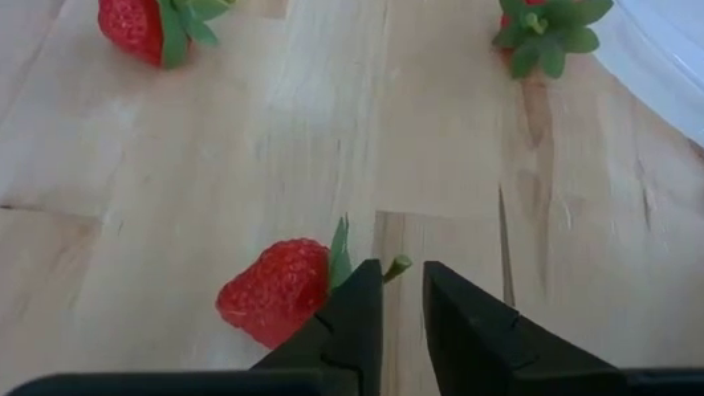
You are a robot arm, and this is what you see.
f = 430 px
Need depth of the red strawberry @ [268, 293] from the camera. Answer: 116 millimeters
Is the surface at [488, 244] more distant from the camera than 300 millimeters? Return a boolean. Answer: False
I want to know how far the green stem @ [398, 266] is from the camera. Answer: 136 millimeters
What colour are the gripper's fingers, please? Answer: Black
Judge whether the surface at [503, 180] lies more than 350 millimeters away from the camera. Return a boolean. Answer: False
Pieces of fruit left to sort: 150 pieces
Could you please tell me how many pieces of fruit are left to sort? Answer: There are 150 pieces of fruit left to sort.
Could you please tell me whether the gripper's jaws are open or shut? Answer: Open
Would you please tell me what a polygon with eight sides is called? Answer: An octagon
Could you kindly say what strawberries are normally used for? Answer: Eating
